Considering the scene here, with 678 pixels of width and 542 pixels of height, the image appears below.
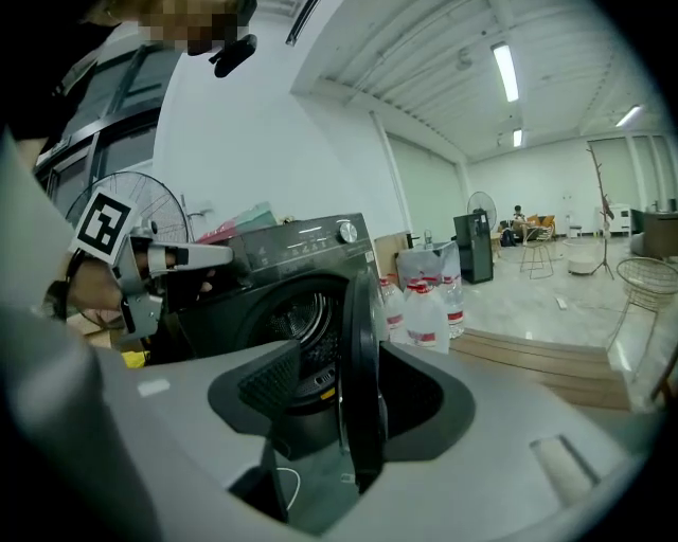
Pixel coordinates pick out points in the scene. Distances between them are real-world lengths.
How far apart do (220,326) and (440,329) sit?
989mm

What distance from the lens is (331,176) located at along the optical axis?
1.301 meters

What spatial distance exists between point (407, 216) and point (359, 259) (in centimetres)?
159.6

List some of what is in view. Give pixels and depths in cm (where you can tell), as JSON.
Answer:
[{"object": "door", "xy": [360, 371]}, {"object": "drum", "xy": [297, 328], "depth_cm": 45.3}]

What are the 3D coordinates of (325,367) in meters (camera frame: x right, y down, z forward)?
(-0.048, 0.361, 0.511)

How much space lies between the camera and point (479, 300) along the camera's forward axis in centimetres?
152.0

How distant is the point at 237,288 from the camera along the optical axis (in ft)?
1.056

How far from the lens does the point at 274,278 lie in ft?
1.191

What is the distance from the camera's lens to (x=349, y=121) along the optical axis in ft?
4.623

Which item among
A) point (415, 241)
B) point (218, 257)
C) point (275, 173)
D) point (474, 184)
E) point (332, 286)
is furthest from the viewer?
point (474, 184)

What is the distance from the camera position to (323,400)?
0.443 meters

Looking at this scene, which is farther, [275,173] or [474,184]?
[474,184]

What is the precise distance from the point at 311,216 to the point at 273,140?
70.8 cm

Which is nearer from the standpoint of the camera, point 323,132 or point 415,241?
point 323,132

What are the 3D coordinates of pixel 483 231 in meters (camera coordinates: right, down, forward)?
(2.015, -0.488, 1.766)

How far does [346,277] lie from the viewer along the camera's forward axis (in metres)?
0.478

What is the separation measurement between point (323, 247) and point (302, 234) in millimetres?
68

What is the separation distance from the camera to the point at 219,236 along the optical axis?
332mm
